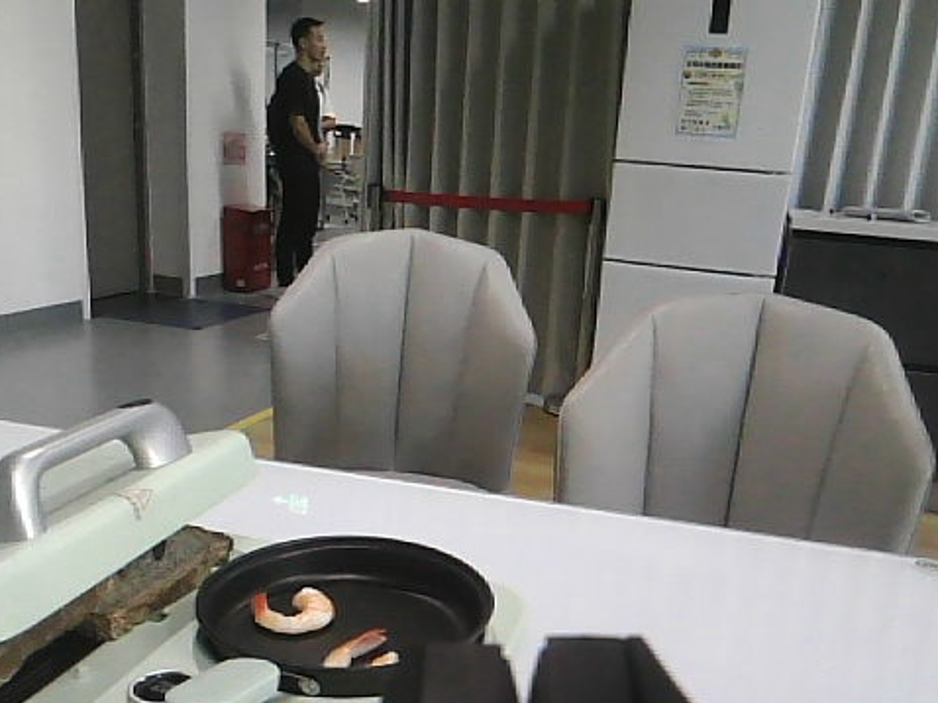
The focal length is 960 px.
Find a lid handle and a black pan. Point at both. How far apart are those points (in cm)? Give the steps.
Lid handle: pixel (146, 427), depth ≈ 53.8 cm
Black pan: pixel (399, 588), depth ≈ 60.8 cm
Difference in the image plane ≈ 16.6 cm
Depth difference = 60.8 - 53.8 = 7.0 cm
Distance = √(difference in the image plane² + depth difference²) = √(16.6² + 7.0²) = 18.0 cm
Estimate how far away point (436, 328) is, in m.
1.84
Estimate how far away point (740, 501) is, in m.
1.36
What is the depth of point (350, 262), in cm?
183.3
